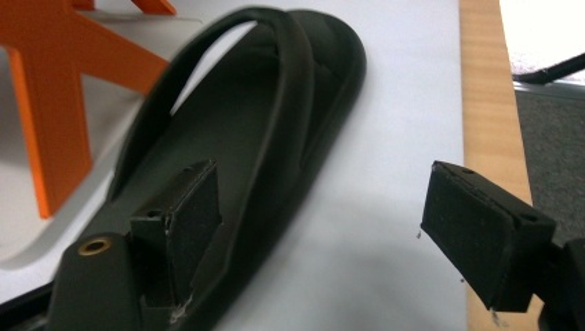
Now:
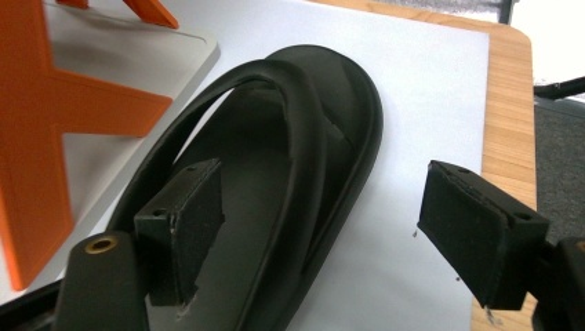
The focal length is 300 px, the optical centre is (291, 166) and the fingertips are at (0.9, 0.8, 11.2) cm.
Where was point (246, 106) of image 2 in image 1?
[242, 62]
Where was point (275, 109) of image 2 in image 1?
[268, 62]
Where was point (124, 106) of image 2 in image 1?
[130, 59]
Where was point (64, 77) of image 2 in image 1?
[81, 19]
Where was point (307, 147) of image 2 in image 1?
[297, 71]
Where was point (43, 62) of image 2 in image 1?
[64, 1]
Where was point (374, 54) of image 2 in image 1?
[353, 15]
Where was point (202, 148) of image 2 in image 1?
[201, 96]
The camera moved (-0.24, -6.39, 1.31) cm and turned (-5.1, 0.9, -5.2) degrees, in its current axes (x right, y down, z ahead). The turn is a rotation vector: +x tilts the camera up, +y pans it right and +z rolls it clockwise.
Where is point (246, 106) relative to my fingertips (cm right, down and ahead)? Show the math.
Match in image 1: (242, 62)
Lens distortion: small
With the camera's turn undone = (242, 62) rotated by (5.1, -0.9, 5.2) degrees = (247, 26)
Parallax in y = 26 - 106 = -80 px
Pixels from centre = 26 - 166 = -140 px
Depth = (focal length * move down - pixels from centre * move ahead) / parallax = (300 * (-6.39) - (-140) * 1.31) / (-80) = (-1917 - (-183.4)) / (-80) = -1733.6 / (-80) = 21.7 cm
Right of the camera = (x - centre x) * depth / focal length = (246 - 291) * 21.7 / 300 = -3.3 cm
Down from the camera = (y - centre y) * depth / focal length = (106 - 166) * 21.7 / 300 = -4.3 cm
From the fingertips = (right, down, depth) - fingertips = (-3.3, -4.3, 21.7) - (0.9, 0.8, 11.2) = (-4.2, -5.1, 10.5) cm
If I closed now, would that point be between the fingertips? no
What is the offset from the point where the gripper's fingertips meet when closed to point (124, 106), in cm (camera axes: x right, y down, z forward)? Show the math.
Match in image 1: (130, 59)
Lens distortion: small
With the camera's turn undone = (130, 59) rotated by (5.1, -0.9, 5.2) degrees = (130, 11)
Parallax in y = 11 - 106 = -95 px
Pixels from centre = 11 - 166 = -155 px
Depth = (focal length * move down - pixels from centre * move ahead) / parallax = (300 * (-6.39) - (-155) * 1.31) / (-95) = (-1917 - (-203.05)) / (-95) = -1713.95 / (-95) = 18.0 cm
Right of the camera = (x - centre x) * depth / focal length = (124 - 291) * 18.0 / 300 = -10.0 cm
Down from the camera = (y - centre y) * depth / focal length = (106 - 166) * 18.0 / 300 = -3.6 cm
From the fingertips = (right, down, depth) - fingertips = (-10.0, -3.6, 18.0) - (0.9, 0.8, 11.2) = (-10.9, -4.4, 6.8) cm
If I closed now, would that point be between the fingertips? no
